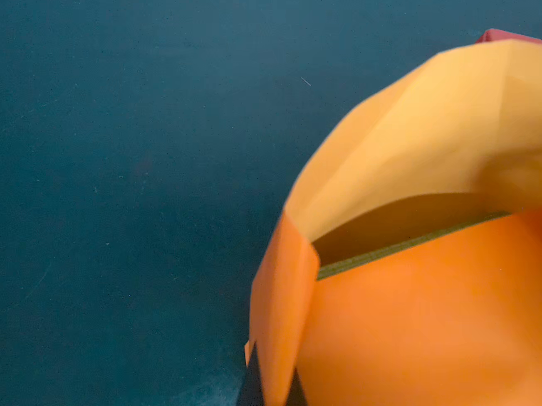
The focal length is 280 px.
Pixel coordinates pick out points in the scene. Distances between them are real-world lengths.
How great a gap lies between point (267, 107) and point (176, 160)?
0.341 ft

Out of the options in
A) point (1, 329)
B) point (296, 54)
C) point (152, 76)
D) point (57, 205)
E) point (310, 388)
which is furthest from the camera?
point (296, 54)

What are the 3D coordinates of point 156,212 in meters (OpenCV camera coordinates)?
(-0.097, 0.008, 0.235)

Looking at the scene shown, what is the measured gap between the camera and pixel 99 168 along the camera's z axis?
241mm

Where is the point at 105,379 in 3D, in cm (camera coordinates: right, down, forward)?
(-11.5, 11.4, 19.3)

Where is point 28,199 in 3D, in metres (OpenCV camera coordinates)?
(-0.199, -0.003, 0.224)

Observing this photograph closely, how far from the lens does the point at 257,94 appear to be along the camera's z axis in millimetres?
288

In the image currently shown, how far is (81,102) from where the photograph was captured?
0.26 m

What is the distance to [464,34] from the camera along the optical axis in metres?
0.36

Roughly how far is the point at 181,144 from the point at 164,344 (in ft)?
0.52

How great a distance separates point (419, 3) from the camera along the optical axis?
373 mm

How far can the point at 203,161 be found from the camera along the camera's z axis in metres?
0.26

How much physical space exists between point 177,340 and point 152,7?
32.5cm

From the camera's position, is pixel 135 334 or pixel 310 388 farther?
pixel 135 334

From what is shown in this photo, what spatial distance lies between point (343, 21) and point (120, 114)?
0.910 feet

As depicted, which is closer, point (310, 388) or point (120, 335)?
point (310, 388)

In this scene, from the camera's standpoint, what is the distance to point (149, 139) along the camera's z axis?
0.26 metres

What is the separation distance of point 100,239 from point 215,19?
0.25 meters

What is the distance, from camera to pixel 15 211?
220mm

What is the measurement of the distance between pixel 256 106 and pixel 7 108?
22.7cm

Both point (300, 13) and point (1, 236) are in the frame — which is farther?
point (300, 13)

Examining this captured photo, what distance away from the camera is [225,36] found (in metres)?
0.31

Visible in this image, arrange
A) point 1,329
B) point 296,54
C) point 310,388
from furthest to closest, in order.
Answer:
point 296,54, point 1,329, point 310,388
